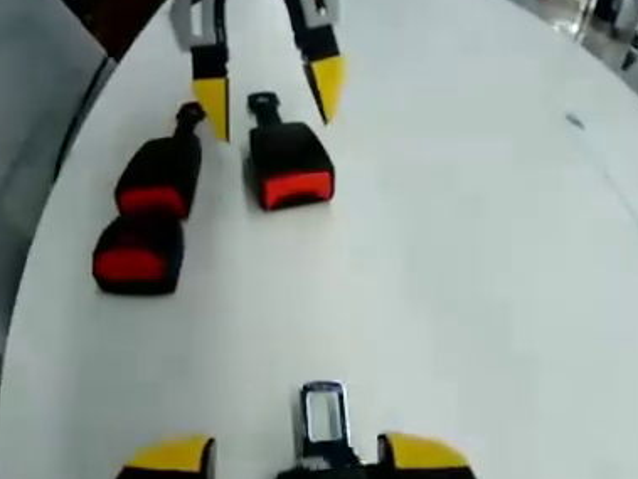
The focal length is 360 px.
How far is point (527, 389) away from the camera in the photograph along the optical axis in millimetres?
170

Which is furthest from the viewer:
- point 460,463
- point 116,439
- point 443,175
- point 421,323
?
point 443,175

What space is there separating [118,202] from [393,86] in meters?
0.300

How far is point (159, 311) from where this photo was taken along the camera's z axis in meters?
0.186

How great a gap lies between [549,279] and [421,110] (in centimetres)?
20.4

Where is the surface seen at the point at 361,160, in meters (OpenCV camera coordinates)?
(0.034, -0.062, 0.274)

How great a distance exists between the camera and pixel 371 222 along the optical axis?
9.27 inches

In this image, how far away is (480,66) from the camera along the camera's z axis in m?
0.442

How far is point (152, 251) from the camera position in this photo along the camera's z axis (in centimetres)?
17.6

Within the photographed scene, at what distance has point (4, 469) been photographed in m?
0.110

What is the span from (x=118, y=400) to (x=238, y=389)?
0.067m

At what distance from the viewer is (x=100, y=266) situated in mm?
172

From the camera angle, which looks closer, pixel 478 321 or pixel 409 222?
pixel 478 321

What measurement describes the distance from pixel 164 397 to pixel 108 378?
0.118 feet

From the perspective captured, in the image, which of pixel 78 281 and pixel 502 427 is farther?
pixel 78 281

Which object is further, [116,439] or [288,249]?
[288,249]

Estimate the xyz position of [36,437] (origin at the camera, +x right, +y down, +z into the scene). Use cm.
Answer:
(-15.8, 10.9, 12.8)

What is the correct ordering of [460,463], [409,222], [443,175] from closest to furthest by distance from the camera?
1. [460,463]
2. [409,222]
3. [443,175]

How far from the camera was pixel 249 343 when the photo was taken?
0.179 metres

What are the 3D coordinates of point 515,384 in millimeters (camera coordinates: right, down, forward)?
(118, 80, 172)

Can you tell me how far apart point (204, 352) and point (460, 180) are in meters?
0.228

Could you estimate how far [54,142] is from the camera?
292 millimetres

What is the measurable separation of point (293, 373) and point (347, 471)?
61 millimetres
